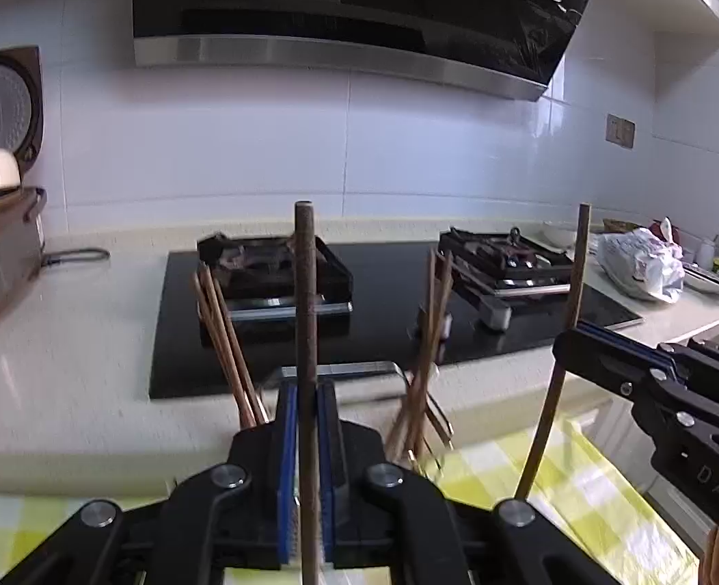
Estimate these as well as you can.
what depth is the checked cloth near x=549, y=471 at About 0.458 metres
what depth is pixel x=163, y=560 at About 0.050 metres
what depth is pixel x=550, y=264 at About 0.725 metres
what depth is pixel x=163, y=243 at About 0.788 metres
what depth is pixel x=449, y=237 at About 0.815 metres
